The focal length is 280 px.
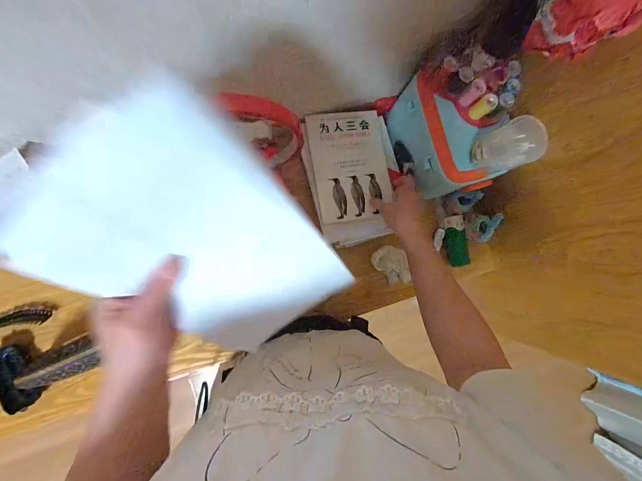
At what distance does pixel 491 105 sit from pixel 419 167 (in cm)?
13.6

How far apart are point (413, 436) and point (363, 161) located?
449 mm

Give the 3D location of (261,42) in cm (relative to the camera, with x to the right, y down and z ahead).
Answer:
(-9.9, -33.2, 47.1)

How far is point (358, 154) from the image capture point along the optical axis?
0.548 metres

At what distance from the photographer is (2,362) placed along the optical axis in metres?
0.479

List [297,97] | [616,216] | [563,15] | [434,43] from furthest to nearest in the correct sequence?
1. [297,97]
2. [434,43]
3. [616,216]
4. [563,15]

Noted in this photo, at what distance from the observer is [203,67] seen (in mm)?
597

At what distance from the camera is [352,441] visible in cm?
22.1

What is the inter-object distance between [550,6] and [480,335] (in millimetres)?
415

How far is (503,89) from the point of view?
0.414m

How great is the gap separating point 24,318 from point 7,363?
74mm

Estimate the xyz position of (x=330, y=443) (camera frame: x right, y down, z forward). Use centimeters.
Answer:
(0.8, 16.0, 22.1)

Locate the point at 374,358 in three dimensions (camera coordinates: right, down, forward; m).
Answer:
(0.068, 0.153, 0.362)

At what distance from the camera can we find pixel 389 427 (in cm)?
22.8

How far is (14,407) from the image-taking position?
0.475 metres

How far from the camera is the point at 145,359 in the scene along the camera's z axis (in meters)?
0.232

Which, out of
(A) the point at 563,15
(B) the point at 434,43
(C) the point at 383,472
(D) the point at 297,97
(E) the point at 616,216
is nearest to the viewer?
(C) the point at 383,472

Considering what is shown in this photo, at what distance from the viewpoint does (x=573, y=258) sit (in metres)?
0.450

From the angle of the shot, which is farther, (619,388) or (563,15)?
(619,388)

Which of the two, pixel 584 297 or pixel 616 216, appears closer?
pixel 616 216

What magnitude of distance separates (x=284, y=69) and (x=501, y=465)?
0.588m

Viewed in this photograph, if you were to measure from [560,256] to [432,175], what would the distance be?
254mm

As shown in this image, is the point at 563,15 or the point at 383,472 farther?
the point at 563,15
